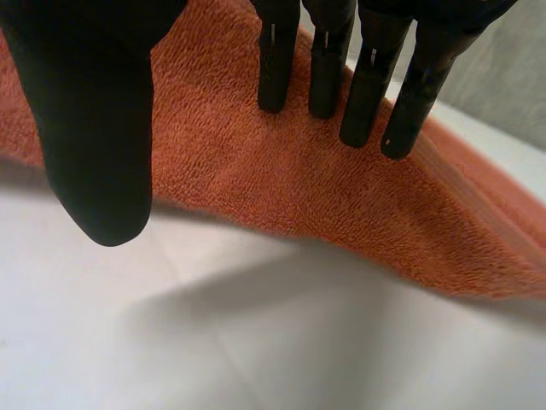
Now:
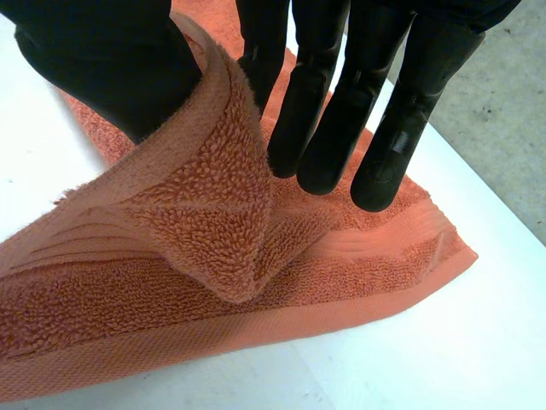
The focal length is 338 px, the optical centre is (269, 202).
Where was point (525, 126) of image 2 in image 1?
out of view
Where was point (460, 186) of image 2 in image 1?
out of view
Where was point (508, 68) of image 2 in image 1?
out of view
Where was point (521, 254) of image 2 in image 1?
out of view
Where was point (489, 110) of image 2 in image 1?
out of view
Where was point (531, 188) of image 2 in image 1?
out of view
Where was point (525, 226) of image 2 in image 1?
out of view
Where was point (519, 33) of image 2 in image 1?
out of view
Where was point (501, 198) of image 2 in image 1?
out of view
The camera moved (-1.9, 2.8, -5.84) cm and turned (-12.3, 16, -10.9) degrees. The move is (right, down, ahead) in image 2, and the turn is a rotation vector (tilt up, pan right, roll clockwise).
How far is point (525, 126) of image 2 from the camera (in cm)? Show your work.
Same point in image 1: out of view, so can't triangulate
Estimated depth ≈ 52.1 cm
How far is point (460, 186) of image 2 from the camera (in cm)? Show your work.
Same point in image 1: out of view, so can't triangulate
Estimated depth ≈ 50.2 cm
